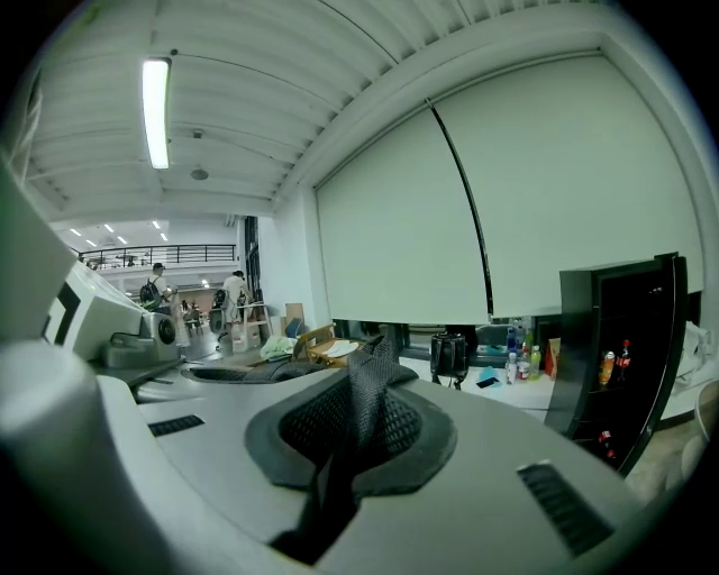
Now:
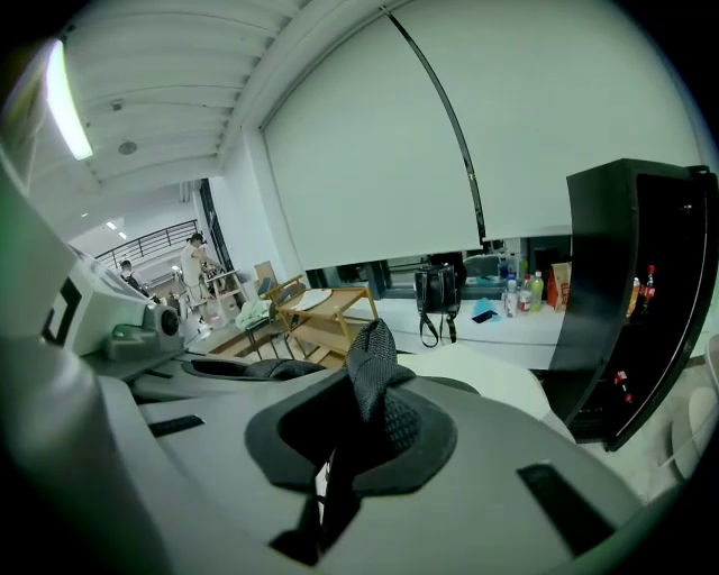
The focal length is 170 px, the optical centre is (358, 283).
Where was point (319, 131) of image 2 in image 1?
[366, 207]
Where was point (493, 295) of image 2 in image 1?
[498, 364]
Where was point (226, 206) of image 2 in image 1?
[271, 244]
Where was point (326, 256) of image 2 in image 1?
[353, 310]
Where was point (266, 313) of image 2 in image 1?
[291, 351]
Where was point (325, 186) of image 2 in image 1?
[364, 253]
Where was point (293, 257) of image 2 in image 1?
[325, 305]
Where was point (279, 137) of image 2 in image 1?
[329, 199]
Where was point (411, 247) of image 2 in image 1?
[431, 316]
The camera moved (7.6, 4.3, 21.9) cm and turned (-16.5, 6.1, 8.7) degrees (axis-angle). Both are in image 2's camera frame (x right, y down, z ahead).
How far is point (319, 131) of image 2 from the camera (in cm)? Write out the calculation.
In image 1: (366, 207)
Lens distortion: too large to triangulate
Estimated depth ~ 101.1 cm
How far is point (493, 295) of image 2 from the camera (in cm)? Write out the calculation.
In image 1: (498, 364)
Lens distortion: too large to triangulate
Estimated depth ~ 87.0 cm
